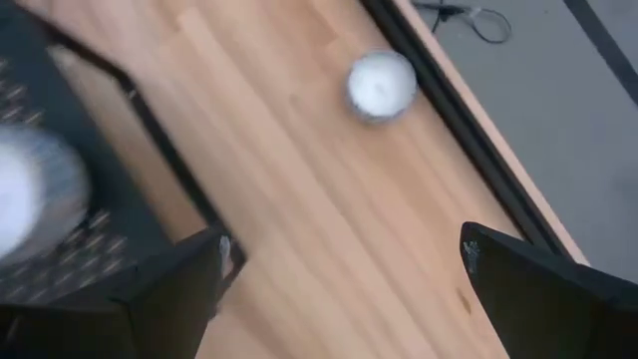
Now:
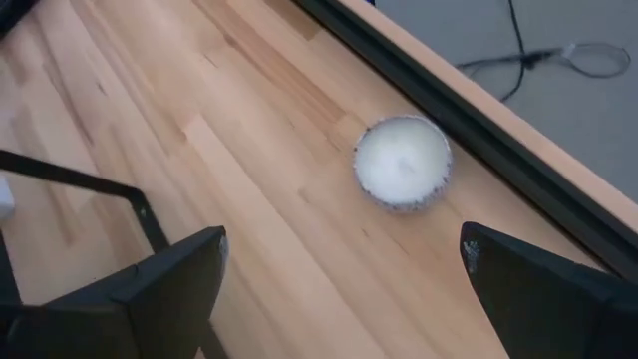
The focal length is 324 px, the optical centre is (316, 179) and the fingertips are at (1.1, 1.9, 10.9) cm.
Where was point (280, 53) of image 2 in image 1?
out of view
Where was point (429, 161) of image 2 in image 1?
[399, 90]
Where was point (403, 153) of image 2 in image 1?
[380, 80]
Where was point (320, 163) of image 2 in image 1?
[310, 75]
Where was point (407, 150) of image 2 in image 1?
[384, 79]
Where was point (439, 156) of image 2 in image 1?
[407, 88]
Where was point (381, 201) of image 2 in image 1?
[363, 113]
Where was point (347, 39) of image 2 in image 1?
out of view
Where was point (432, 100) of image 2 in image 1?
[406, 43]
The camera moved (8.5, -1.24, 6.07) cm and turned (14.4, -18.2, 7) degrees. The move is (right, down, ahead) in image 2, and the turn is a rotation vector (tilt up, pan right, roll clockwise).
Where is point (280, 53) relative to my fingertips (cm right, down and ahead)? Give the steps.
Same point in image 1: out of view, so can't triangulate
Estimated depth: about 29.0 cm
Right of the camera = (x - centre x) * depth / focal length = (280 - 316) * 29.0 / 324 = -3.2 cm
Down from the camera = (y - centre y) * depth / focal length = (53 - 179) * 29.0 / 324 = -11.3 cm
Offset = (right, down, depth) - fingertips = (-3.2, -11.3, 29.0) - (1.1, 1.9, 10.9) = (-4.3, -13.2, 18.1) cm
Between the fingers? no
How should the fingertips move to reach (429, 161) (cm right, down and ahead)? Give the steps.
Same point in image 1: (399, 90)
Lens distortion: small
With the camera's turn undone = (399, 90) rotated by (-14.4, 18.2, -7) degrees = (508, 151)
Shift in x = 508 - 429 = 79 px
Pixels from centre = 508 - 316 = 192 px
Depth = (focal length * move right - pixels from centre * move ahead) / shift = (324 * 8.5 - 192 * 6.07) / 79 = (2754 - 1165.44) / 79 = 1588.56 / 79 = 20.1 cm
Right of the camera = (x - centre x) * depth / focal length = (429 - 316) * 20.1 / 324 = 7.0 cm
Down from the camera = (y - centre y) * depth / focal length = (161 - 179) * 20.1 / 324 = -1.1 cm
Offset = (right, down, depth) - fingertips = (7.0, -1.1, 20.1) - (1.1, 1.9, 10.9) = (5.9, -3.0, 9.2) cm
Between the fingers? no
